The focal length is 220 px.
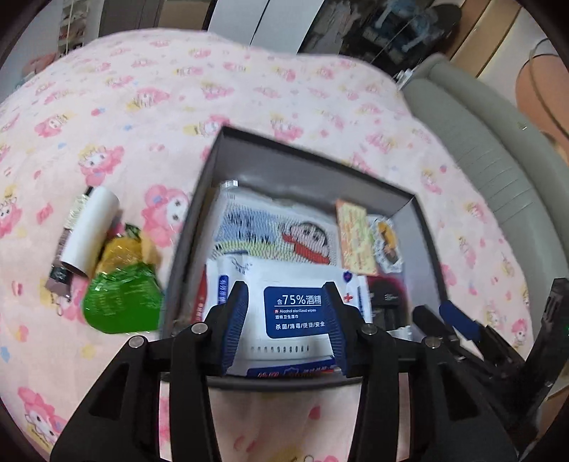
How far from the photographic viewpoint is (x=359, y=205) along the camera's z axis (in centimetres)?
31.7

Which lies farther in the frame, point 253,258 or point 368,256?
point 368,256

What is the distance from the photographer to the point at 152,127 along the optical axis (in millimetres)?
301

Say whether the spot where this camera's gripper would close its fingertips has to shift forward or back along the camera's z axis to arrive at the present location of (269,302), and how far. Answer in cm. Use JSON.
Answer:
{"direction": "forward", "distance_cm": 4.2}

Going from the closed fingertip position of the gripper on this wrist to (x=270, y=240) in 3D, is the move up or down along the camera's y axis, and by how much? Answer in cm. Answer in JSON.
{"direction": "up", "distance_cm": 2.6}

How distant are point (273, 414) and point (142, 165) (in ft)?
1.153

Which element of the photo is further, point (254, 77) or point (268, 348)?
point (254, 77)

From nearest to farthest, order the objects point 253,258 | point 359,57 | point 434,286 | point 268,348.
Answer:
point 268,348
point 253,258
point 434,286
point 359,57

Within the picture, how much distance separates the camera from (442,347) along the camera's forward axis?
0.191 feet

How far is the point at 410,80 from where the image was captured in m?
0.898

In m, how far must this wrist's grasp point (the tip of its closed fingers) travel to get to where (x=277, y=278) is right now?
0.058

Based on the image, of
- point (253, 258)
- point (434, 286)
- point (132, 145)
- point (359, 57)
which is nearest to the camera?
point (253, 258)

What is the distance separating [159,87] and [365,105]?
2.157 feet

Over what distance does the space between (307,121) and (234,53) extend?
462 millimetres

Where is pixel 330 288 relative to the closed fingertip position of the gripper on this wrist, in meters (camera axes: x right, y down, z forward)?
(0.025, -0.006, -0.022)

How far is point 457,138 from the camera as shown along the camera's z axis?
645 mm

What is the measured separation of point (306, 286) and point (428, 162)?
1.871 feet

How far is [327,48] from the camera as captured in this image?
1300mm

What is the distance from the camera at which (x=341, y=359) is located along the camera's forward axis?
7.2 centimetres

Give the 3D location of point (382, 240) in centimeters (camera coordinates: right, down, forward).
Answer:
(14.8, 1.3, 30.5)

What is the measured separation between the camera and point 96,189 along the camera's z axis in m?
0.184

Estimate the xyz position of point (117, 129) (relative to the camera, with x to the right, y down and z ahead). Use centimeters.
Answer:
(-29.1, -18.0, 27.1)

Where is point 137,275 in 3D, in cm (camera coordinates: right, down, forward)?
(-13.5, 4.1, 16.9)

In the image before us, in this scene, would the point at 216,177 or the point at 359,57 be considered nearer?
the point at 216,177

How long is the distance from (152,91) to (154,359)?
20.71 inches

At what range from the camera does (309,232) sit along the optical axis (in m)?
0.261

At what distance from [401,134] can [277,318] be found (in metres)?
0.656
